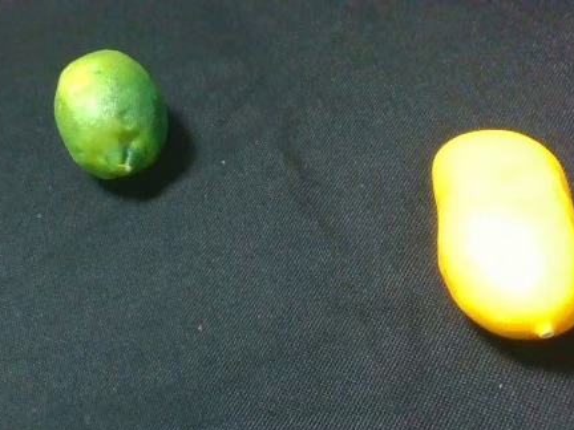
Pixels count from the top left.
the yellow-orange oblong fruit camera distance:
28.0 cm
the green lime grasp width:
4.9 cm
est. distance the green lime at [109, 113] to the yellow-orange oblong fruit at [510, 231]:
17.0 cm
